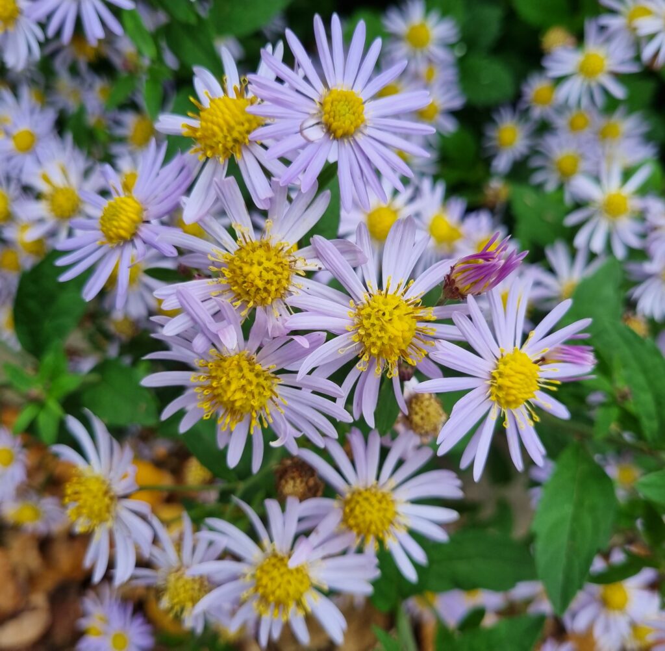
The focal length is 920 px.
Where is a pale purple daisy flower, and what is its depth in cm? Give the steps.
Pixel: (375, 315)
Endpoints: (354, 417), (408, 217)
Apparent size = √((408 − 354)² + (417 − 217)²) = 207 px
Real size ≈ 2.7 cm
Distance from the camera = focal length × real size ÷ apparent size = 920 × 2.7 ÷ 207 = 12.0 cm
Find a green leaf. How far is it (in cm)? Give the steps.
Pixel: (571, 524)
Endpoints: (556, 612), (584, 449)
Apparent size = √((584 − 556)² + (612 − 449)²) = 165 px
Real size ≈ 2.6 cm
Distance from the camera = focal length × real size ÷ apparent size = 920 × 2.6 ÷ 165 = 14.5 cm
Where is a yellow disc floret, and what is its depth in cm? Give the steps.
Pixel: (389, 331)
Endpoints: (349, 313), (432, 345)
Apparent size = √((432 − 349)² + (345 − 313)²) = 89 px
Real size ≈ 1.2 cm
Distance from the camera = focal length × real size ÷ apparent size = 920 × 1.2 ÷ 89 = 12.4 cm
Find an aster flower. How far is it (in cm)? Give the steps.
Pixel: (245, 382)
Endpoints: (158, 336), (335, 430)
Apparent size = √((335 − 158)² + (430 − 336)²) = 200 px
Real size ≈ 2.7 cm
Distance from the camera = focal length × real size ÷ apparent size = 920 × 2.7 ÷ 200 = 12.4 cm
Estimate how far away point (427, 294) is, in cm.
12.7
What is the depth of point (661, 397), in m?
0.146
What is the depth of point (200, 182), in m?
0.129
